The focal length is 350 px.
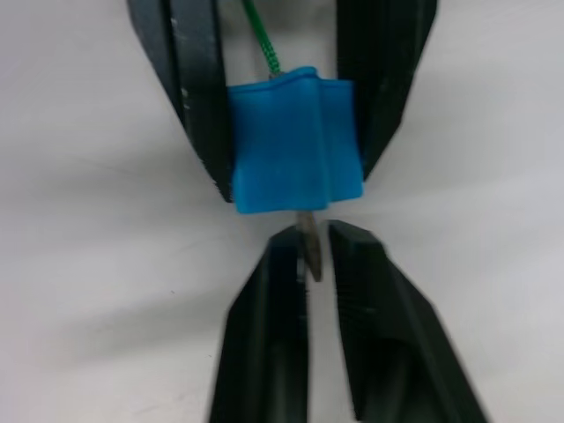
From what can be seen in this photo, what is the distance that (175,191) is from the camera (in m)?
0.093

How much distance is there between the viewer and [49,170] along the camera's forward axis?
8.6 cm

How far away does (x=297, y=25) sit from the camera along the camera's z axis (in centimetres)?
9.7

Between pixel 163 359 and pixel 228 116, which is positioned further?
pixel 163 359

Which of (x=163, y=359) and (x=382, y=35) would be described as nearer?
(x=382, y=35)

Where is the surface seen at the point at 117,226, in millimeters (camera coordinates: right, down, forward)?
(-44, 5, 91)

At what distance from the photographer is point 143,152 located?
0.091m

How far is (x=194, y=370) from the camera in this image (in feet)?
0.316

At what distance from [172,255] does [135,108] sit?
0.131 feet

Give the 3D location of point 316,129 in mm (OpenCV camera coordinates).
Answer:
(7, -17, 75)

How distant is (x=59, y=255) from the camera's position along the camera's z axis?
88 millimetres

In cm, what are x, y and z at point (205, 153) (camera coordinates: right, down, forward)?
(-1.7, -1.2, 7.4)

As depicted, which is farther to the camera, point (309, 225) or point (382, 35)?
point (309, 225)

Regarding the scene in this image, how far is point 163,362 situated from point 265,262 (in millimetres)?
45

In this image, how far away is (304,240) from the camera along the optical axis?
92mm

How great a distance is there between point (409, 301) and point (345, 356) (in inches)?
0.82

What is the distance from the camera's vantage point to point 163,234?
0.305 ft

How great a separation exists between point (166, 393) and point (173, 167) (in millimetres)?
63

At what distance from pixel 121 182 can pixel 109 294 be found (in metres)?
0.030

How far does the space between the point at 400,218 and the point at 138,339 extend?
0.271 ft

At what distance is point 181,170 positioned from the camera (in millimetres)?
93
